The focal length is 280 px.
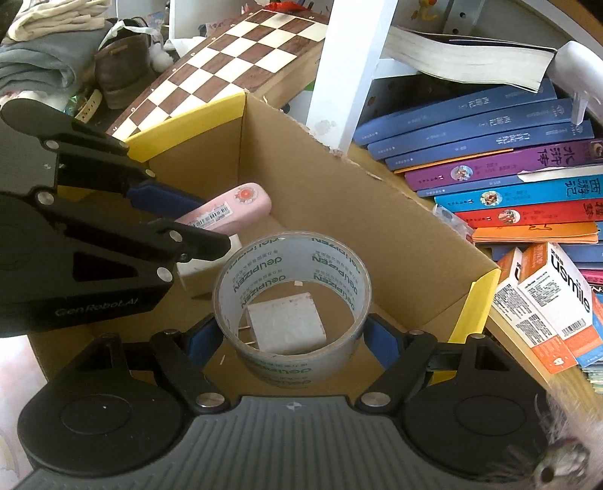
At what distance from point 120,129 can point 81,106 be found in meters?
0.11

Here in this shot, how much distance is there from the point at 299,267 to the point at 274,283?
18mm

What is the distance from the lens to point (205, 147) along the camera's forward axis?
21.5 centimetres

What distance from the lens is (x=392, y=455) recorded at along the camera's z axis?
38 millimetres

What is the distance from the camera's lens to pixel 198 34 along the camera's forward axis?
0.41m

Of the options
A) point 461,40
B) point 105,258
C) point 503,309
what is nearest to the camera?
point 105,258

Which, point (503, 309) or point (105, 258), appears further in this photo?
point (503, 309)

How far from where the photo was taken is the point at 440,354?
7.9 centimetres

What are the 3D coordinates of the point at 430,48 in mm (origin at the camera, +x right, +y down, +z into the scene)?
(104, -153, 153)

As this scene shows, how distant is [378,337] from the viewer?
10.9 cm

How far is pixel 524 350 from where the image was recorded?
200 millimetres

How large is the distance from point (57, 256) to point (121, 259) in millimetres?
24

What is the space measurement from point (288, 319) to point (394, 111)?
238 mm

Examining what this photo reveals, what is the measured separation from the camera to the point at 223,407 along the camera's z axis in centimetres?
5.3

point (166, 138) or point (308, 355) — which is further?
point (166, 138)

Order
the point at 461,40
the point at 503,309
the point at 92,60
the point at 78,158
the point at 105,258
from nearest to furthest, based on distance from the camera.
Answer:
the point at 105,258, the point at 78,158, the point at 461,40, the point at 503,309, the point at 92,60

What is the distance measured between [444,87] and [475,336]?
0.809 ft

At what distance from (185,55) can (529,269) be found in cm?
43.3

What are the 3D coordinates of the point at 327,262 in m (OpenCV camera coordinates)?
(0.020, 0.006, 0.160)

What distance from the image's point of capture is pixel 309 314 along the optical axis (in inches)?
8.00

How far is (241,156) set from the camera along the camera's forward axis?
0.26 m

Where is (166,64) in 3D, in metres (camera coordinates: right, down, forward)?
(-0.182, -0.269, 0.309)
